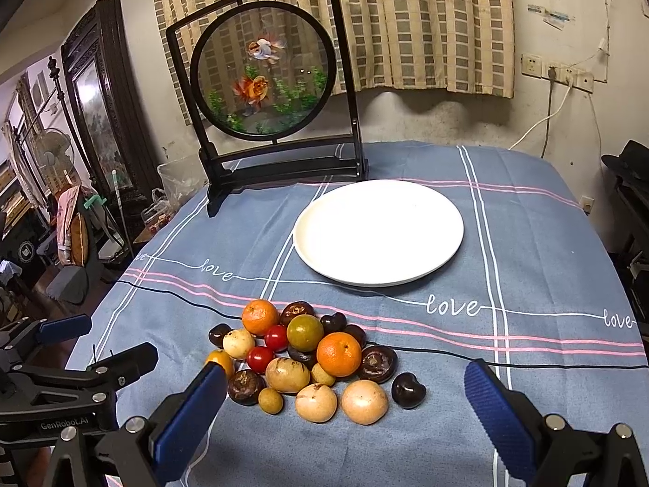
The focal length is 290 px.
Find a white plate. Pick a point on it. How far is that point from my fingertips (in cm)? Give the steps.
Where the fingertips would meet: at (349, 359), depth ≈ 12.9 cm
White plate: at (382, 232), depth ≈ 44.3 cm
Ahead = object depth − fingertip depth = 44.3 − 12.9 = 31.4 cm
Right of the fingertips ≈ 5.5 cm
Down from the fingertips ≈ -11.3 cm
Total distance = √(ahead² + right² + down²) = √(31.4² + 5.5² + (-11.3)²) = 33.8 cm
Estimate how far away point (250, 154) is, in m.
0.547
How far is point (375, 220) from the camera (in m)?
0.465
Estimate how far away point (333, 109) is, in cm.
104.4
